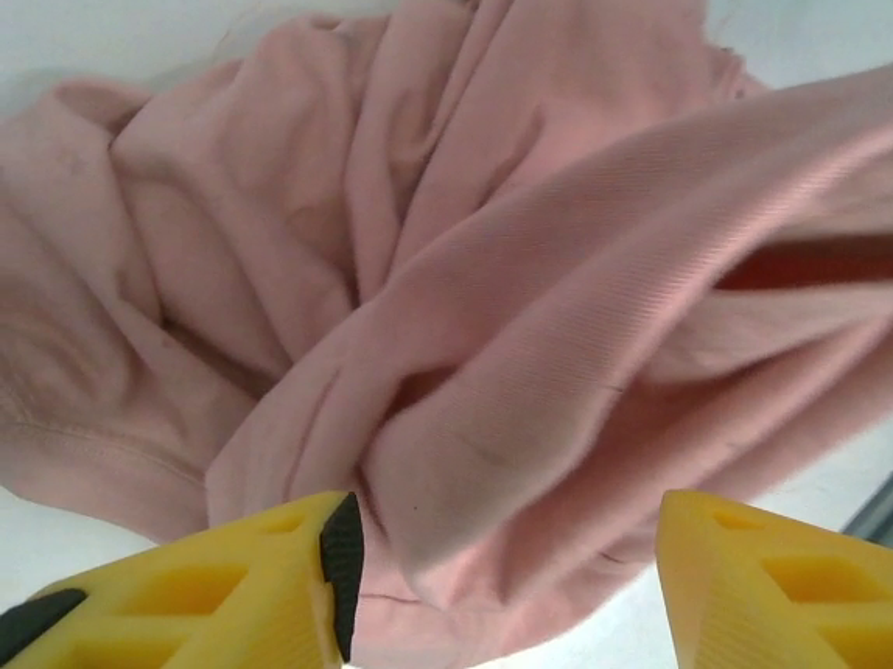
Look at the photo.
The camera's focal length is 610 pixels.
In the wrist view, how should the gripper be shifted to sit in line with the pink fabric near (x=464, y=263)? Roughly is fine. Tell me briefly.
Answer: 1 cm left and 2 cm up.
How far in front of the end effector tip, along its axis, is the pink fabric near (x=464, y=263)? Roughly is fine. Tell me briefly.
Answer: 6 cm forward.
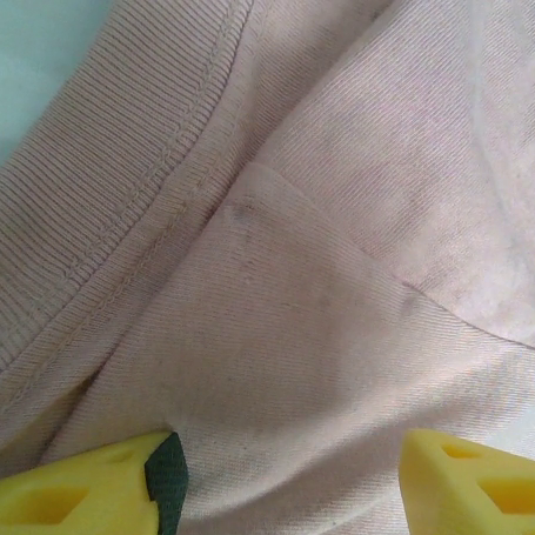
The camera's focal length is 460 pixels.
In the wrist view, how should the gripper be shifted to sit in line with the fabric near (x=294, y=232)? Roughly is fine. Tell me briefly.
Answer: 0 cm right and 4 cm up.
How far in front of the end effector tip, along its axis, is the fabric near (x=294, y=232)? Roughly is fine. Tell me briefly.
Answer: 2 cm forward.
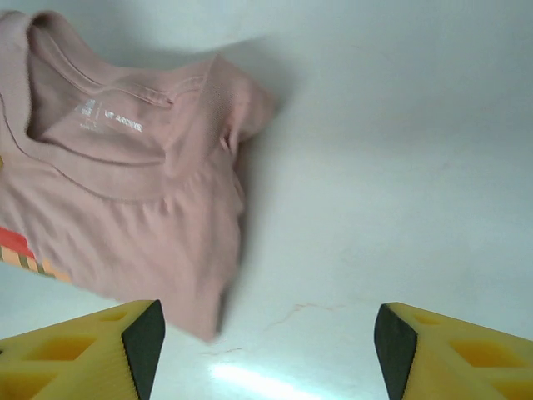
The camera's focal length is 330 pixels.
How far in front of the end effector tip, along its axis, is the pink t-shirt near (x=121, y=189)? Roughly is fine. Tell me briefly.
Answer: 12 cm forward.
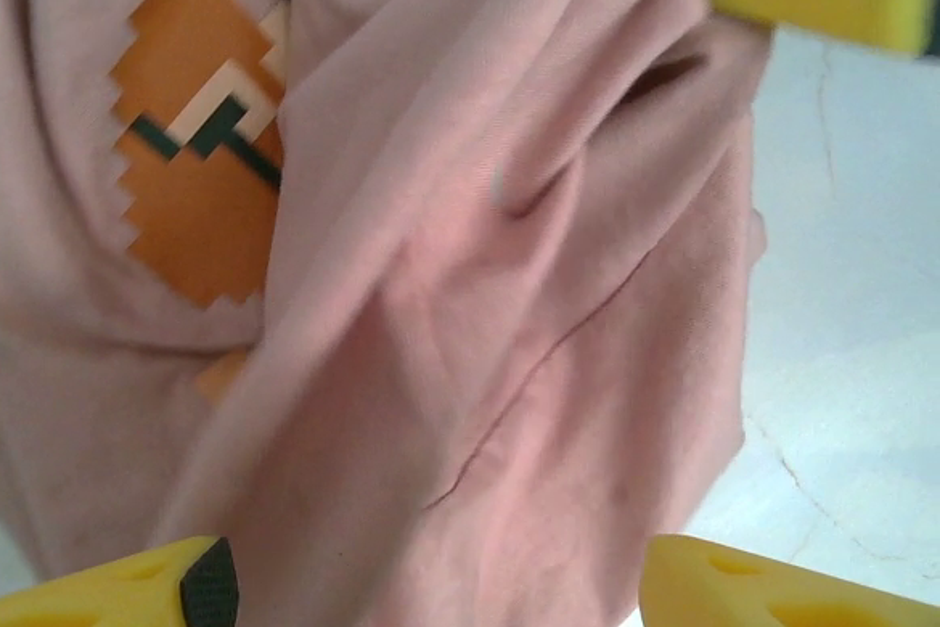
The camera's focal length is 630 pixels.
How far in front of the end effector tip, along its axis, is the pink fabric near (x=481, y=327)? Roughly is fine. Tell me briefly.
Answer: 4 cm forward.
